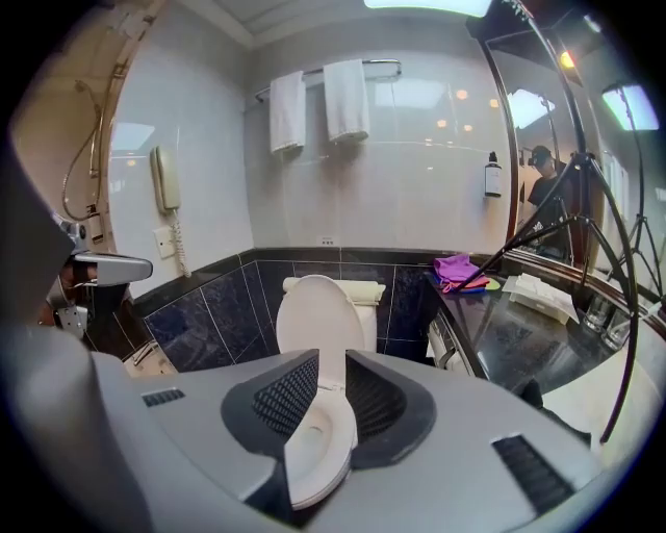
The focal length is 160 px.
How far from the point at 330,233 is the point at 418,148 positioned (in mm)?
469

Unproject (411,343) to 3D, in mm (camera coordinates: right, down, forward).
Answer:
(400, 368, 723)

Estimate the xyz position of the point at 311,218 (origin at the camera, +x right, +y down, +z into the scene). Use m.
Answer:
(-0.093, -0.224, 0.630)

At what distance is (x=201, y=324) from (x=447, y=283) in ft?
2.939

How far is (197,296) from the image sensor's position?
471 millimetres

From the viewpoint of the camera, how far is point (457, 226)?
490 mm

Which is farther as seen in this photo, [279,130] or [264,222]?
[264,222]

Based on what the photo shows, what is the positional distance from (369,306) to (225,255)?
0.643 metres

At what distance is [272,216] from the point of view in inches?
26.51

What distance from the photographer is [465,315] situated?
1.058 ft

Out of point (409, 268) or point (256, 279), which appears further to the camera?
point (256, 279)

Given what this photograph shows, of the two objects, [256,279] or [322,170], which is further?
[256,279]

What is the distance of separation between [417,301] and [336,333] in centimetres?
38.7

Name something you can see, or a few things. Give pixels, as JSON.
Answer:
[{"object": "seat", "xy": [317, 458]}]

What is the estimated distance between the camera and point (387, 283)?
648 millimetres

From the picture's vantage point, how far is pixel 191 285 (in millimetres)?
450

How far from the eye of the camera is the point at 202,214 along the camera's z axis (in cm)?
46.9

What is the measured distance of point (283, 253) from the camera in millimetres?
725
